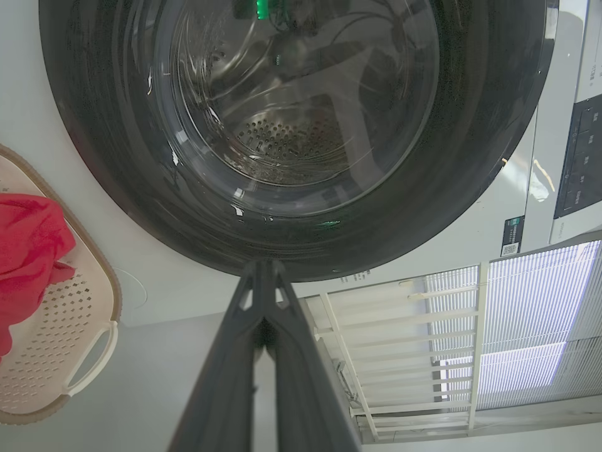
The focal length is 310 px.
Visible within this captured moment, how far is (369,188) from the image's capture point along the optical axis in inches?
15.27

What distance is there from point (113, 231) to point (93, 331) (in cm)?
13.9

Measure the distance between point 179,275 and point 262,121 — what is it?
0.890 ft

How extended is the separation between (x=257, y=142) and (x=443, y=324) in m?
1.714

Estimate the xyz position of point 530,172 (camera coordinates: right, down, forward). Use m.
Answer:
(0.262, -0.062, 0.373)

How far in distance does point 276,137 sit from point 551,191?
33.7 cm

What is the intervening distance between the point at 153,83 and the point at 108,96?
0.050 meters

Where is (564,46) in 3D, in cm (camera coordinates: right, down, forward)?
(24.6, -16.8, 29.6)

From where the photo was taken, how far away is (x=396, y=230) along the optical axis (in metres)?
0.387

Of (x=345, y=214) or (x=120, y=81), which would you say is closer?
(x=120, y=81)

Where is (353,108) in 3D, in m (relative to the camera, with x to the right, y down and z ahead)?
(0.058, -0.131, 0.344)

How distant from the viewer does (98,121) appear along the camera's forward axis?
297mm

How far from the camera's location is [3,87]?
0.956 ft

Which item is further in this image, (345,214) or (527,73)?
(345,214)

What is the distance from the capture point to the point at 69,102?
281mm

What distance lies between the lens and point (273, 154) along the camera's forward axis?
0.381 m

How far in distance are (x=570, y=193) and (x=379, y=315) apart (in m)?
1.488

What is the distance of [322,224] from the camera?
400mm

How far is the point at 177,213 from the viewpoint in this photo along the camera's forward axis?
1.214 ft

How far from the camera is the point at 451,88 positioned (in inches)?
12.02
